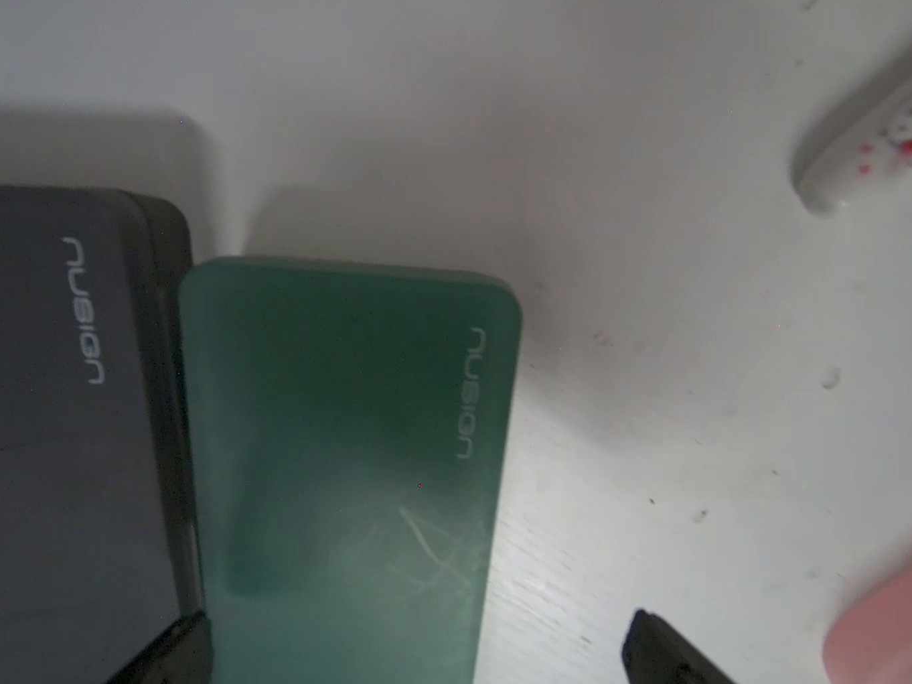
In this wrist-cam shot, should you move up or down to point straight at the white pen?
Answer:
up
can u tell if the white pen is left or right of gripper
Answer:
right
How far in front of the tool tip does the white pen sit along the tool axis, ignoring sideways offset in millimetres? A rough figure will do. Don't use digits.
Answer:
forty-one millimetres
